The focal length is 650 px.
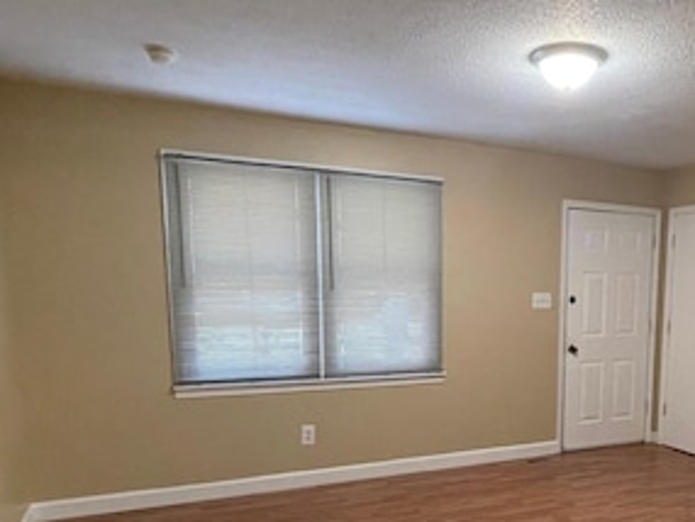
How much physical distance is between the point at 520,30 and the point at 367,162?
2.02 metres

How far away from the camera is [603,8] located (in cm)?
239

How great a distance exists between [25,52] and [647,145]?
11.6 ft

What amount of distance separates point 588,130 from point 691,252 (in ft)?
5.33

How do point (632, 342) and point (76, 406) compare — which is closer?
point (76, 406)

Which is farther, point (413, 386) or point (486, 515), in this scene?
point (413, 386)

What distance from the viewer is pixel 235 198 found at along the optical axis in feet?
14.4

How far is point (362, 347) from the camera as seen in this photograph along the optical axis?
14.9 ft

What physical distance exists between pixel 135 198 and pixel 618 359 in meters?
3.70

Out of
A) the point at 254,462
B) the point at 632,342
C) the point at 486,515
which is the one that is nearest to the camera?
the point at 486,515

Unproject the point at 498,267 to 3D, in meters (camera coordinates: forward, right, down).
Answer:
(4.83, 1.15, 0.05)

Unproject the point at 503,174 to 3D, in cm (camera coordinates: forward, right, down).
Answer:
(487, 118, -63)

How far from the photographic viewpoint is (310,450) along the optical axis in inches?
173

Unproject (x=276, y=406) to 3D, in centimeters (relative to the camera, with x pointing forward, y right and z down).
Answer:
(436, -44, 97)

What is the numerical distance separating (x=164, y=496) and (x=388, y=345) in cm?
171

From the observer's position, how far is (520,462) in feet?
15.5

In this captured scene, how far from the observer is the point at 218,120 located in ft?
14.3

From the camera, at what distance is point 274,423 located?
171 inches

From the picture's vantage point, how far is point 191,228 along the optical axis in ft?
14.2

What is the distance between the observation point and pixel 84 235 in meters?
4.16

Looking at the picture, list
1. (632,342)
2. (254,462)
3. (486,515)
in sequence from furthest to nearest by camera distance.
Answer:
(632,342)
(254,462)
(486,515)

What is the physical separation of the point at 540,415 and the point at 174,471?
8.73 feet
